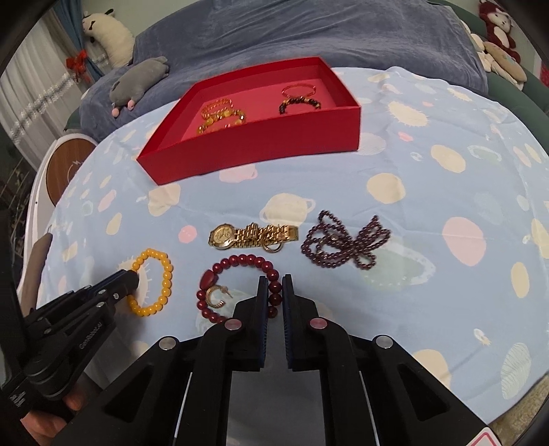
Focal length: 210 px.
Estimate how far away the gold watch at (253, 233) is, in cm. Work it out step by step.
Physical size: about 1.9 cm
Endpoints: (252, 247), (254, 222)
Apparent size = sqrt((254 - 252)^2 + (247 - 222)^2) = 25 px
Distance from the camera = focal length * physical size / apparent size = 210 * 1.9 / 25 = 16.0 cm
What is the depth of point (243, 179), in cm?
20.3
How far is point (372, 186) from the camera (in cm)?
16.6
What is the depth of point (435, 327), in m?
0.099
